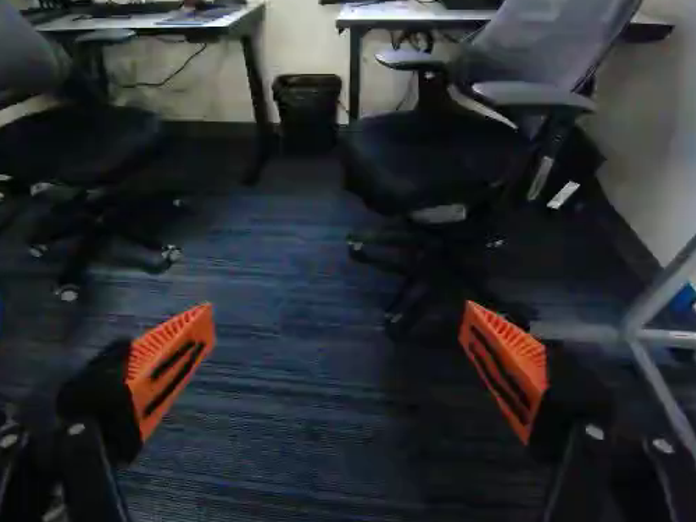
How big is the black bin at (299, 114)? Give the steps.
True size ≈ 31.0 cm
Edges: (279, 114), (335, 114)
Size in the image = 335 - 279 = 56 px
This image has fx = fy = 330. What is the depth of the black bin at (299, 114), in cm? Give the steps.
Depth = focal length * true size / size in the image = 330 * 31.0 / 56 = 182.7 cm
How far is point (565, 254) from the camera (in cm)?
133.3
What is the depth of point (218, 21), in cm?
131.3
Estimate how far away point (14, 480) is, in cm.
9.0
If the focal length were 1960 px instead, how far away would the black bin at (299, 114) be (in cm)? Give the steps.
Depth = focal length * true size / size in the image = 1960 * 31.0 / 56 = 1085.0 cm
